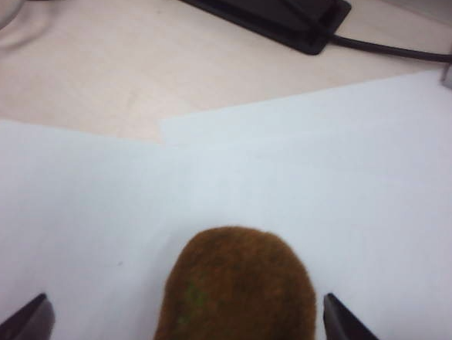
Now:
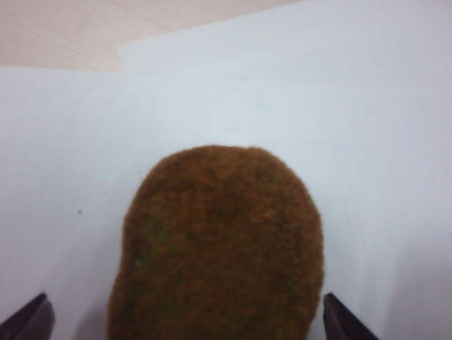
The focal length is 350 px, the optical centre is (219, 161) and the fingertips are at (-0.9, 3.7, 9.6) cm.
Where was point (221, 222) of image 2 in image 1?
[244, 295]
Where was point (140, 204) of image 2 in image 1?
[182, 272]
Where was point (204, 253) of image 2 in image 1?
[230, 318]
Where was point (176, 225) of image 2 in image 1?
[210, 294]
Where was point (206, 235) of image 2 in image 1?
[232, 304]
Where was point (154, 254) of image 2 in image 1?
[193, 315]
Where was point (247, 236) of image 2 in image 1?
[262, 308]
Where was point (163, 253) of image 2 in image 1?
[200, 315]
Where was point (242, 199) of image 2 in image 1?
[259, 278]
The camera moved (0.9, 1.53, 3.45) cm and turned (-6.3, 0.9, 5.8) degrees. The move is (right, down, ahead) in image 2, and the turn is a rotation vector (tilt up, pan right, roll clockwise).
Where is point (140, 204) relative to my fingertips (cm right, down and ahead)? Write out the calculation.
In image 1: (182, 272)
Lens distortion: small
Corrected for the turn = (182, 272) rotated by (6.3, -0.9, -5.8) degrees = (187, 234)
Disparity in x = 187 - 140 = 47 px
Pixels from centre = 187 - 219 = -32 px
Depth = (focal length * move right - pixels from centre * move ahead) / disparity = (350 * 0.9 - (-32) * 3.45) / 47 = (315 - (-110.4)) / 47 = 425.4 / 47 = 9.1 cm
Right of the camera = (x - centre x) * depth / focal length = (140 - 219) * 9.1 / 350 = -2.1 cm
Down from the camera = (y - centre y) * depth / focal length = (204 - 161) * 9.1 / 350 = 1.1 cm
Offset = (right, down, depth) - fingertips = (-2.1, 1.1, 9.1) - (-0.9, 3.7, 9.6) = (-1.2, -2.6, -0.5) cm
Between the fingers? no
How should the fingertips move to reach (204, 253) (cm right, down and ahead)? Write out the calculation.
In image 1: (230, 318)
Lens distortion: small
Corrected for the turn = (230, 318) rotated by (6.3, -0.9, -5.8) degrees = (237, 272)
Disparity in x = 237 - 204 = 33 px
Pixels from centre = 237 - 219 = 18 px
Depth = (focal length * move right - pixels from centre * move ahead) / disparity = (350 * 0.9 - 18 * 3.45) / 33 = (315 - 62.1) / 33 = 252.9 / 33 = 7.7 cm
Right of the camera = (x - centre x) * depth / focal length = (204 - 219) * 7.7 / 350 = -0.3 cm
Down from the camera = (y - centre y) * depth / focal length = (253 - 161) * 7.7 / 350 = 2.0 cm
Offset = (right, down, depth) - fingertips = (-0.3, 2.0, 7.7) - (-0.9, 3.7, 9.6) = (0.6, -1.7, -1.9) cm
Between the fingers? no
